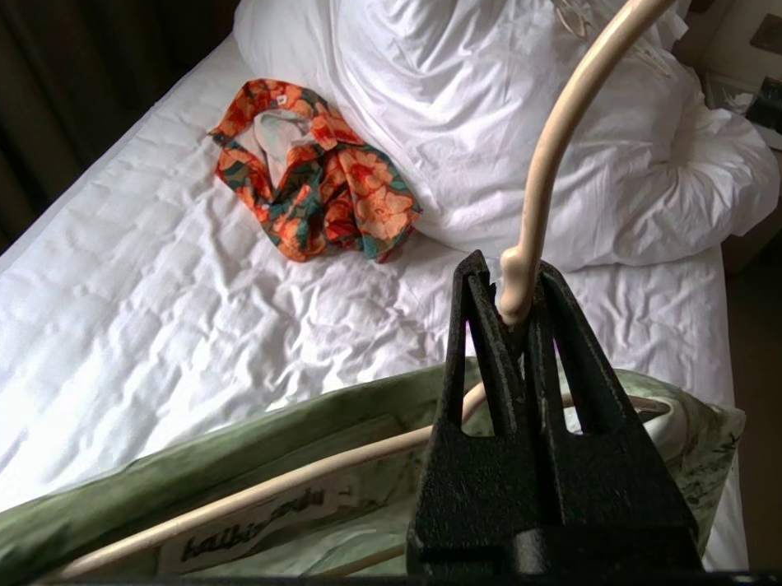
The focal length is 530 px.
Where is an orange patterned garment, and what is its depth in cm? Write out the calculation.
Pixel: (316, 181)
Opposite edges: (263, 229), (352, 131)
Apparent size = √((352 - 263)² + (229 - 131)²) = 132 px
Actual size ≈ 22.8 cm
Depth = focal length × actual size / apparent size = 530 × 22.8 / 132 = 91.5 cm
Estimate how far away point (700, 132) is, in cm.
109.6
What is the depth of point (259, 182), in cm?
92.4
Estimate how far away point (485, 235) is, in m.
0.912
